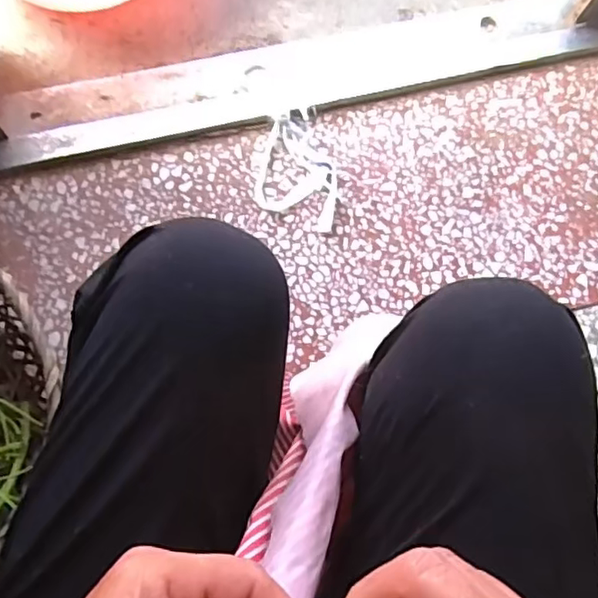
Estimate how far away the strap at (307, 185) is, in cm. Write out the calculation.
Endpoints: (276, 116), (330, 233)
Physical span ≈ 17.1 cm
Apparent span = √((330 - 276)² + (233 - 116)²) = 129 px
Focal length ≈ 610 px
Depth = focal length × physical span / apparent span = 610 × 17.1 / 129 = 80.9 cm
